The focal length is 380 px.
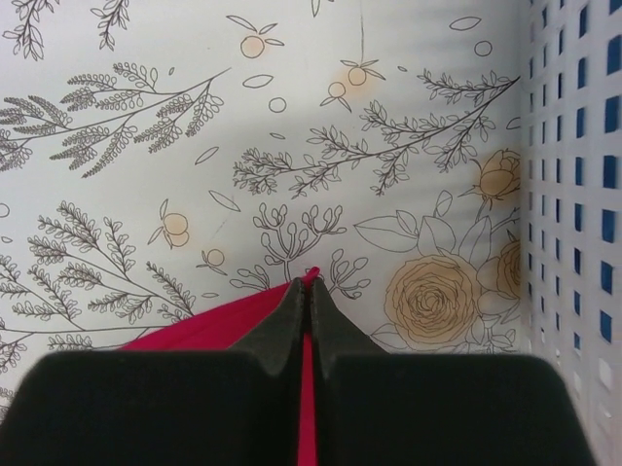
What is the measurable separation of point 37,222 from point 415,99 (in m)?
0.15

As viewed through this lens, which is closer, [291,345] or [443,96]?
[291,345]

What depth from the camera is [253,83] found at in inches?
5.63

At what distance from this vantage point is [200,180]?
0.15 meters

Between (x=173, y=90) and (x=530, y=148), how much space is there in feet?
0.44

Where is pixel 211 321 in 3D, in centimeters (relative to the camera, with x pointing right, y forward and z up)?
(-4.0, 15.5, -3.6)

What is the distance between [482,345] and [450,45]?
120mm

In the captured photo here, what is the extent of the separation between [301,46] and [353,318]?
0.11 meters

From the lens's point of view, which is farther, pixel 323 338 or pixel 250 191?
pixel 250 191

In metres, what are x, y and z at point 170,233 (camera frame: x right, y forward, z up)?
(-0.055, 0.151, 0.000)

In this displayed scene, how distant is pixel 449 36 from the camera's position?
0.14 metres

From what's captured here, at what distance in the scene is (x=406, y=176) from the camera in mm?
148

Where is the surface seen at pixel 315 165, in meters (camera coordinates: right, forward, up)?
(0.002, 0.148, 0.026)

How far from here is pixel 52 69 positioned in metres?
0.14

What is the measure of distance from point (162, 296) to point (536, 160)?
0.493 ft

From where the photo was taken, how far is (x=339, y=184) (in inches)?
5.85

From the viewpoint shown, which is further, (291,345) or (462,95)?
(462,95)

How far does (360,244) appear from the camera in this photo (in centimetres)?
15.2

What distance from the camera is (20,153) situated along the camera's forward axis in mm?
146

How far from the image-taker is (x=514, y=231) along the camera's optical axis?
151mm

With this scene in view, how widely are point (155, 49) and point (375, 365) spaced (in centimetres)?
14.8
